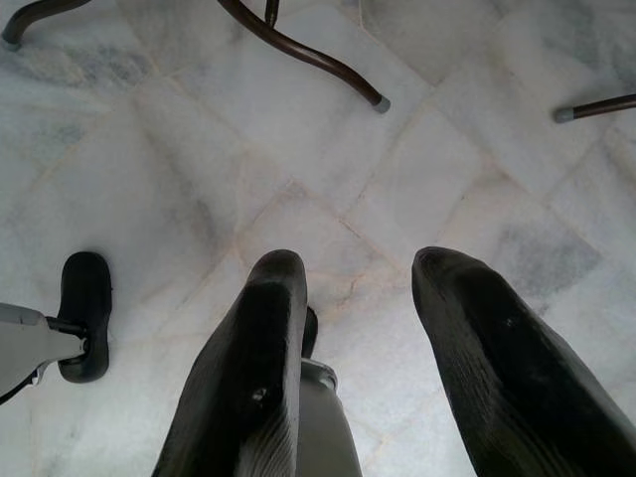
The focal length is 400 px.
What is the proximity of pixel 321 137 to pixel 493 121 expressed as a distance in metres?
0.308

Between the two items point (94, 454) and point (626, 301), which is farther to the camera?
point (626, 301)

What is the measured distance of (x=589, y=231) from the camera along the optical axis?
695 mm

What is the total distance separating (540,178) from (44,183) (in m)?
0.832

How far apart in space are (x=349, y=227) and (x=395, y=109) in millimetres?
221

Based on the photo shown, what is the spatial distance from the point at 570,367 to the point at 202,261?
622mm

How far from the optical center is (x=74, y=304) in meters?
0.587

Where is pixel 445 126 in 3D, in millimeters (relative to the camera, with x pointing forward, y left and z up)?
(692, -220, 186)

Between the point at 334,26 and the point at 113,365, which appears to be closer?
the point at 113,365

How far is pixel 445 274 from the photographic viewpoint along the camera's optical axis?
0.264ft

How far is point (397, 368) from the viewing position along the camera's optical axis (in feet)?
2.108

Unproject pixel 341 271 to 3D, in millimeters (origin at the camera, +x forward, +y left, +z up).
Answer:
(653, -36, -63)

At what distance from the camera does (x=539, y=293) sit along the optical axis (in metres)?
0.677

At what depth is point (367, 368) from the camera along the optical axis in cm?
63.9

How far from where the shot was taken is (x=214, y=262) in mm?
640

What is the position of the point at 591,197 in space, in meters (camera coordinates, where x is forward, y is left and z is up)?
(0.701, -0.484, 0.064)

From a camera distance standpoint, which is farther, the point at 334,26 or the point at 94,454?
the point at 334,26

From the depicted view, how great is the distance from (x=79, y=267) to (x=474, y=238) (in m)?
0.637

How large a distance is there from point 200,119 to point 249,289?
0.645m

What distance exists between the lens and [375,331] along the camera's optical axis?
0.646m

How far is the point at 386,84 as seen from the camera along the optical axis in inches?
27.22
